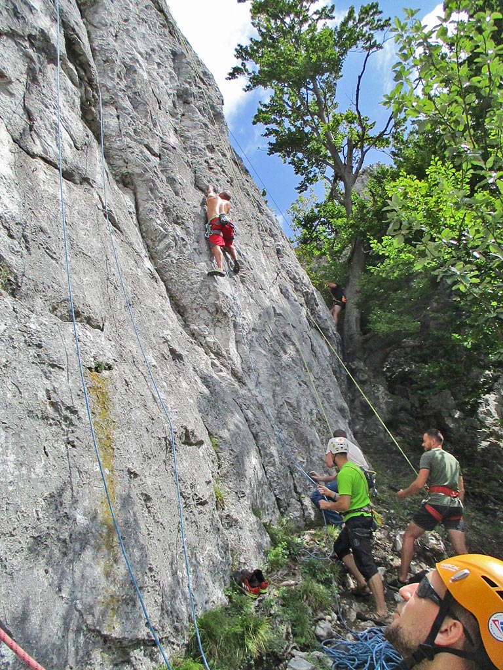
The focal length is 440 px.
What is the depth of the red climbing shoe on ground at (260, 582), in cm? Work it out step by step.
Endpoints: (258, 569), (261, 593)
True size ~ 22.8 cm
Size in the image = sqrt((261 - 258)**2 + (593 - 569)**2) = 24 px
Distance from the camera = focal length * true size / size in the image = 440 * 22.8 / 24 = 418.0 cm
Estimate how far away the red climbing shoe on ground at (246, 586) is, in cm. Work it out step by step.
Endpoints: (243, 569), (254, 599)
True size ~ 29.1 cm
Size in the image = sqrt((254 - 243)**2 + (599 - 569)**2) = 32 px
Distance from the camera = focal length * true size / size in the image = 440 * 29.1 / 32 = 400.1 cm
